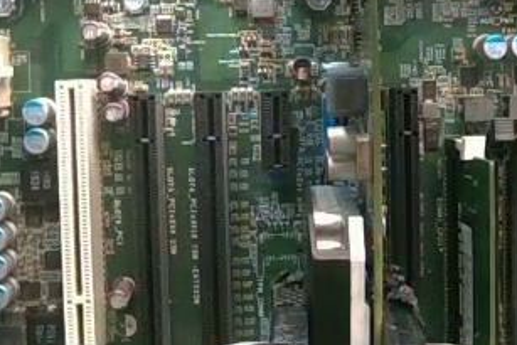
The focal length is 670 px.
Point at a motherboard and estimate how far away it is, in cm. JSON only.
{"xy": [191, 26], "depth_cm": 21.3}
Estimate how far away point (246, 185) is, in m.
0.22
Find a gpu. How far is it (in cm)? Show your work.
Position in the image: (342, 293)
Endpoints: (309, 334), (367, 334)
Size in pixels = 367 − 309 = 58 px
Physical size ≈ 1.1 cm
Distance from the camera = focal length × physical size ÷ size in pixels = 670 × 1.1 ÷ 58 = 12.7 cm
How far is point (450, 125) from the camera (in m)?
0.22
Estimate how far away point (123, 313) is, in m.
0.21
